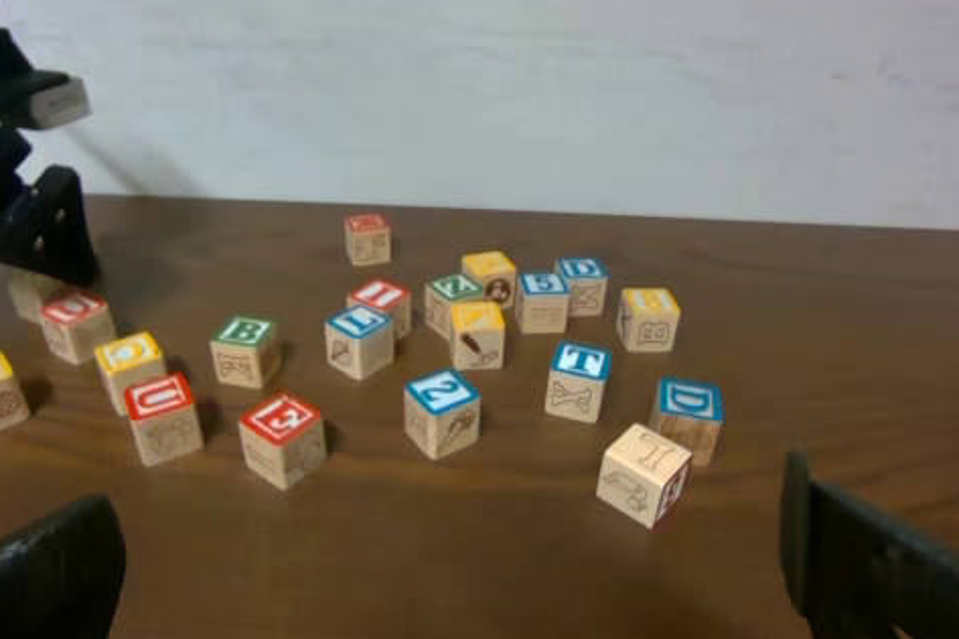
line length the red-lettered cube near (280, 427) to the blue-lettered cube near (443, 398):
0.080 m
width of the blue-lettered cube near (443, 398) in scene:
0.039 m
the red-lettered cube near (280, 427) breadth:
0.043 m
